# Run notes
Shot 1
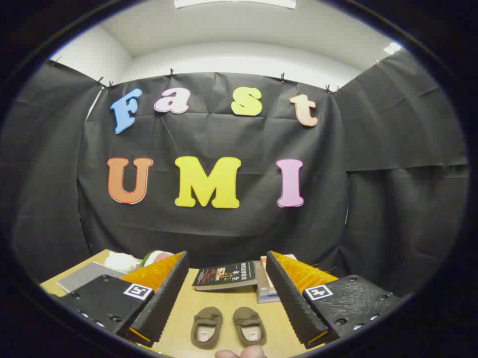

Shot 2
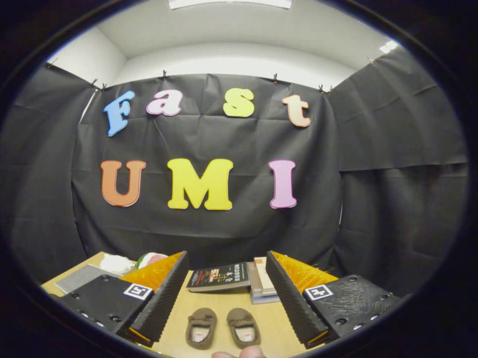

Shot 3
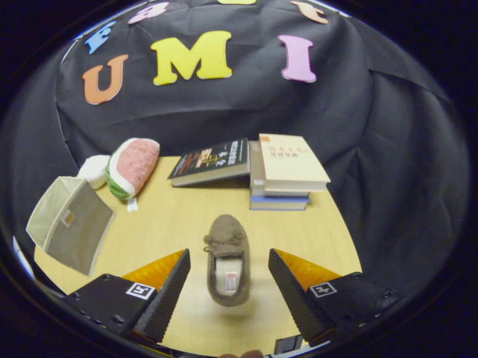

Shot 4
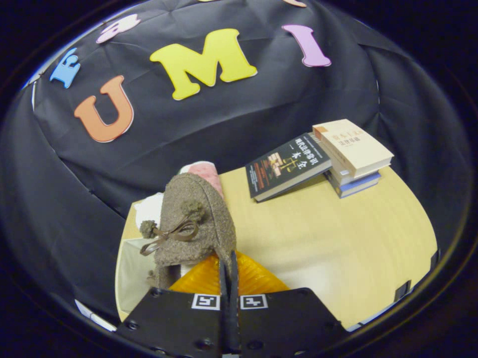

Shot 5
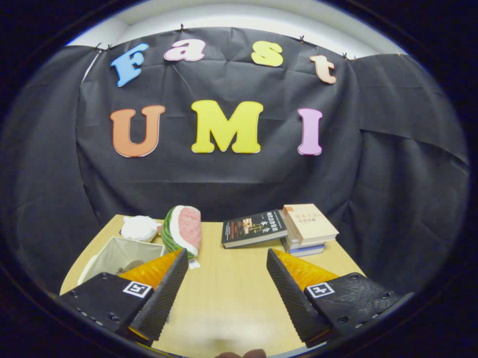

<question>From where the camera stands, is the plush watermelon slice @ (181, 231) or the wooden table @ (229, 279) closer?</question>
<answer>the wooden table</answer>
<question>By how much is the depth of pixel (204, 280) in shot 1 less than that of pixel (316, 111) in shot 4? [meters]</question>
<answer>0.103 meters</answer>
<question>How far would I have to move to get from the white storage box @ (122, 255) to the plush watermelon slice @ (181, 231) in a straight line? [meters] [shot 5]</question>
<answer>0.252 meters</answer>
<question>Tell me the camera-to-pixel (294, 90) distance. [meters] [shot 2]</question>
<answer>0.946 meters</answer>
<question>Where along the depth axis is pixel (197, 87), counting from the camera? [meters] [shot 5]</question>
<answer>0.671 meters</answer>
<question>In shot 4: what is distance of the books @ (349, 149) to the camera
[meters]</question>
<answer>0.384 meters</answer>
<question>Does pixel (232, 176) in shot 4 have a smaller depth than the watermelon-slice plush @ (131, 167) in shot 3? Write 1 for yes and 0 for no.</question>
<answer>0</answer>
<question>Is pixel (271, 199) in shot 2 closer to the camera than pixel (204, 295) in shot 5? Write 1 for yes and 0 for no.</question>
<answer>0</answer>
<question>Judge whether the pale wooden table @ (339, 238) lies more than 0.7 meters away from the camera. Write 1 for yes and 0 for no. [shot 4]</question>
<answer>0</answer>
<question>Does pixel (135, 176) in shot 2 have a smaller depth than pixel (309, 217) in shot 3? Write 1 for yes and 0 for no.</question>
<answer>0</answer>
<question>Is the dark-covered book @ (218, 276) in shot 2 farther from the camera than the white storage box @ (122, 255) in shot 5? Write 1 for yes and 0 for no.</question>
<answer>1</answer>
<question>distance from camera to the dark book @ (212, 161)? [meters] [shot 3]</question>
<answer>0.475 meters</answer>
